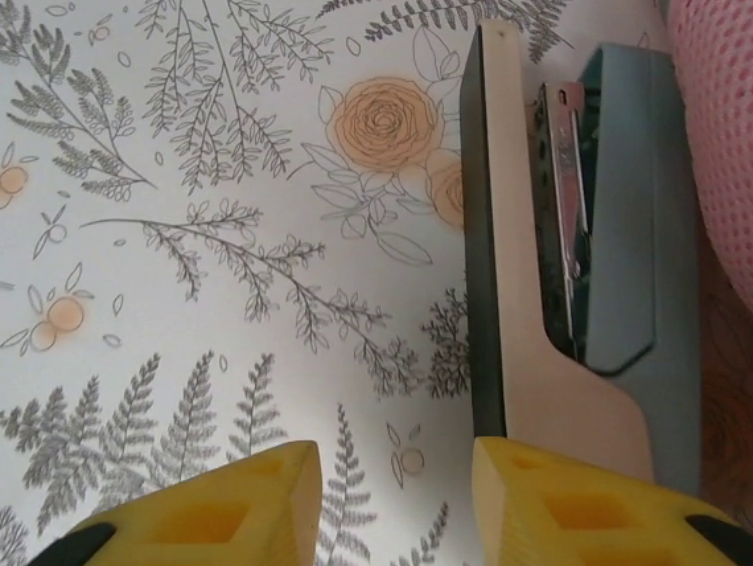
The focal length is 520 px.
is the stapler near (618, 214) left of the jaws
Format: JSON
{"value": false}
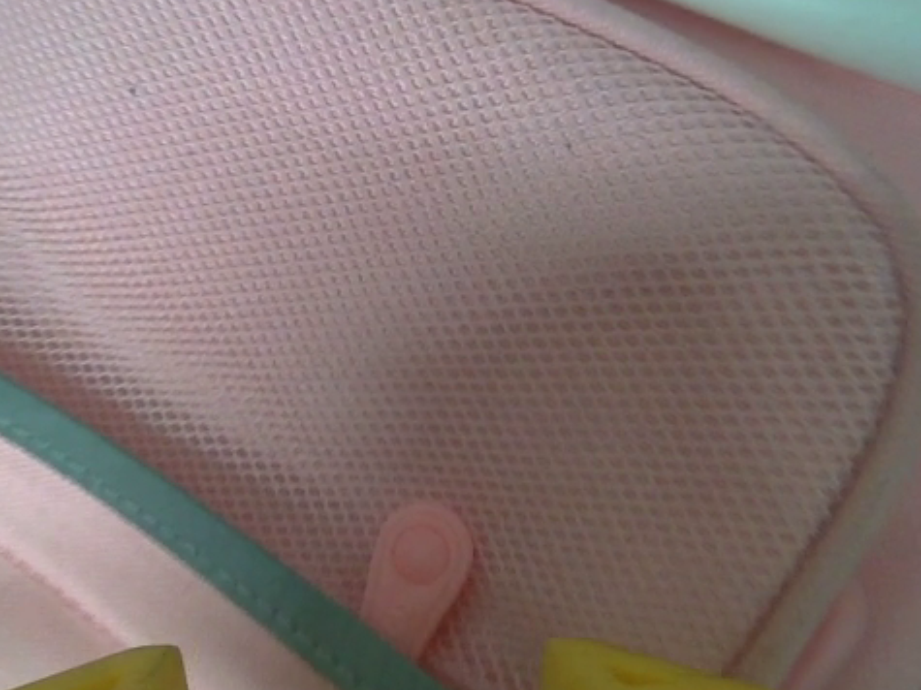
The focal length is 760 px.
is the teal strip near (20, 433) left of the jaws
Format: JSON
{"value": true}
